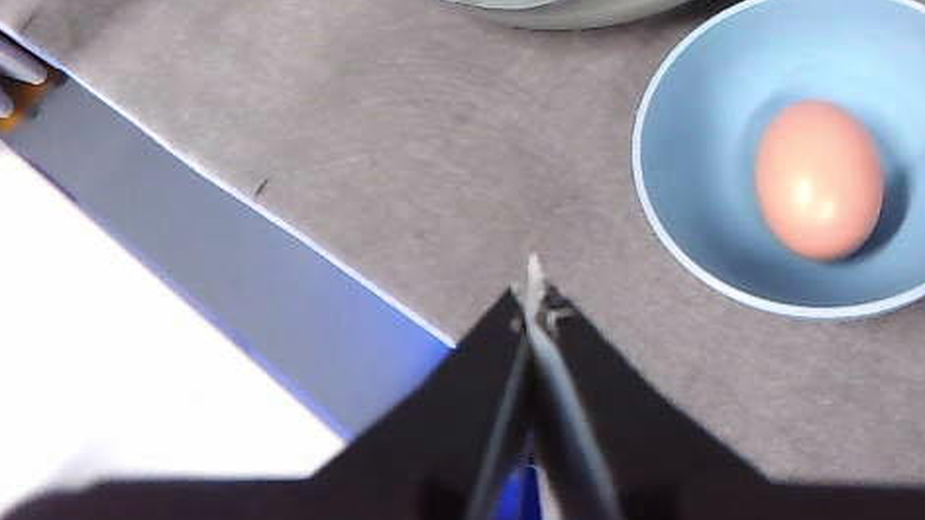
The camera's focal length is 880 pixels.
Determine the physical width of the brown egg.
4.3 cm.
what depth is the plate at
33.4 cm.
